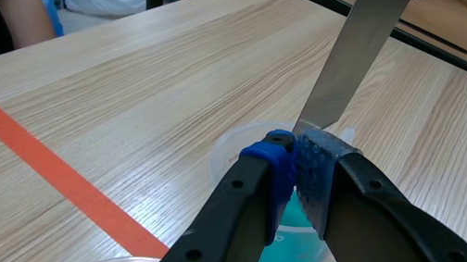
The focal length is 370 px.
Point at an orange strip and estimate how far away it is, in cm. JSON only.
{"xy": [108, 216], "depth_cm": 26.7}
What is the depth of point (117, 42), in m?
0.443
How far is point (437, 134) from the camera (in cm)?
43.6
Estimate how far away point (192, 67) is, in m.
0.436
